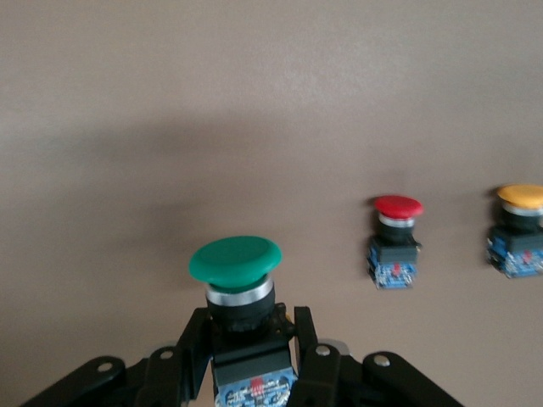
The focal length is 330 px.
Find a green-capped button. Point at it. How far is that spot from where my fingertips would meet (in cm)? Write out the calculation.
Where the fingertips would meet: pixel (251, 324), depth ≈ 16.4 cm
Green-capped button: pixel (234, 262), depth ≈ 12.7 cm
Ahead = object depth - fingertip depth = 12.7 - 16.4 = -3.7 cm
Right of the fingertips ≈ -0.4 cm
Down from the fingertips ≈ -3.7 cm
Total distance = √(ahead² + right² + down²) = √((-3.7)² + (-0.4)² + (-3.7)²) = 5.2 cm
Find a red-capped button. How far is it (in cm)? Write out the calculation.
Location: (396, 207)
Edges: (375, 207), (422, 207)
Size in the image = 422 - 375 = 47 px
Actual size ≈ 3.7 cm
Distance from the camera = focal length × actual size / size in the image = 330 × 3.7 / 47 = 26.0 cm
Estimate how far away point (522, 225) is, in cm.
27.6
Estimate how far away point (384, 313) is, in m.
0.321
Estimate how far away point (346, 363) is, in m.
0.115
